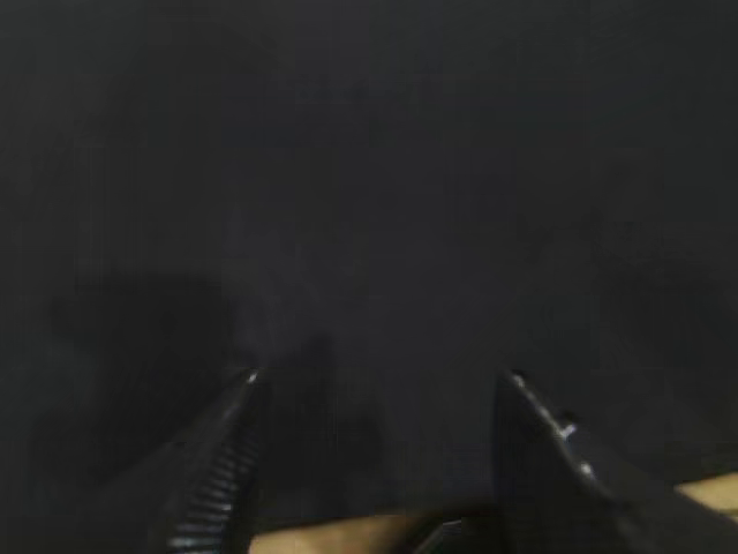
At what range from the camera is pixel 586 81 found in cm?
33.6

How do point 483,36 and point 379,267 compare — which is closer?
point 379,267

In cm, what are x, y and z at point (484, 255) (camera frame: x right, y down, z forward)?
(5.9, -0.1, 28.8)

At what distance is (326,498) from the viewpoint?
9.55 inches

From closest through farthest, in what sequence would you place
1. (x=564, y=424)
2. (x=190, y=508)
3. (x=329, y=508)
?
(x=190, y=508) < (x=564, y=424) < (x=329, y=508)

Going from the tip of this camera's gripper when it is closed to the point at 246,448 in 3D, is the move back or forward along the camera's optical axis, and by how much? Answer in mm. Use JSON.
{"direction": "back", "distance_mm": 23}

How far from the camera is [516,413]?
0.101 meters

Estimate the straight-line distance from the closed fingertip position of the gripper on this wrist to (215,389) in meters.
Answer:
0.155

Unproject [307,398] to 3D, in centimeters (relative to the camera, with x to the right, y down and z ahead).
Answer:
(-2.8, 6.3, 25.6)

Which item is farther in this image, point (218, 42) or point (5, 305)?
point (218, 42)

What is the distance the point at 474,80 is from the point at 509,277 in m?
0.123

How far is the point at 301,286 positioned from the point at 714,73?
280 mm

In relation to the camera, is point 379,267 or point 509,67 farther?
point 509,67

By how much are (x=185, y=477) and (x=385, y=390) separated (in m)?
0.187

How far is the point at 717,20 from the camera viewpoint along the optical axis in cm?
36.2

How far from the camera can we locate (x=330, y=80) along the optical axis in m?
0.326

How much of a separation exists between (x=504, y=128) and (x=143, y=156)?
19.6cm

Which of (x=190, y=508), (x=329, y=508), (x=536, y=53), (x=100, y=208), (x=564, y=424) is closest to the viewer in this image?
(x=190, y=508)

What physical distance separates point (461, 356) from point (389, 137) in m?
0.126

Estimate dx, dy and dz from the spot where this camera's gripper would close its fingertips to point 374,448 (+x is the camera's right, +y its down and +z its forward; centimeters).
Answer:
(0.0, 5.2, 13.0)

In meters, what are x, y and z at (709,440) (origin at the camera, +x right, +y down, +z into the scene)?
(0.155, 0.083, 0.261)

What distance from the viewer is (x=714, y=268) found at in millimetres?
292

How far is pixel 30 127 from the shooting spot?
303 mm

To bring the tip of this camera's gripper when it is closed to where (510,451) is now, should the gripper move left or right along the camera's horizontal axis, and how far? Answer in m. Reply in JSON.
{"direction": "right", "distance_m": 0.024}

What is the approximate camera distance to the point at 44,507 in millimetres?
237

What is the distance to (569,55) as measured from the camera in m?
0.343

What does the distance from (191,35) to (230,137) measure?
0.075 m
